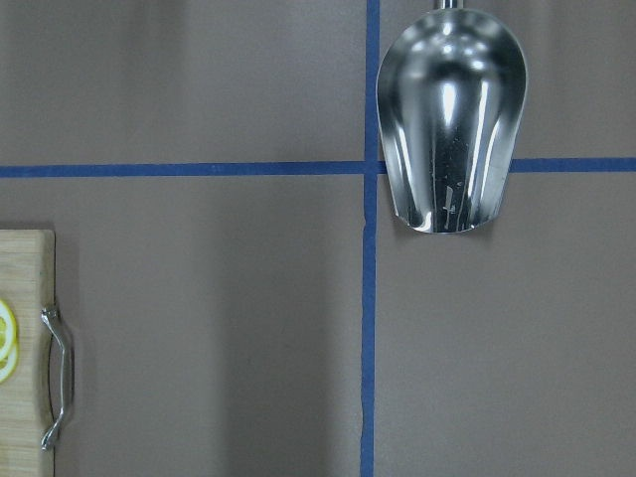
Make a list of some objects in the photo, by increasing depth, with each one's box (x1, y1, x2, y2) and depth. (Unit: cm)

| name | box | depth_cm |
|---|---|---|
| metal scoop | [377, 0, 527, 234] | 29.8 |
| yellow lemon slice | [0, 299, 17, 361] | 36.2 |
| yellow lemon slice | [0, 345, 18, 384] | 36.5 |
| wooden cutting board | [0, 231, 55, 477] | 36.7 |

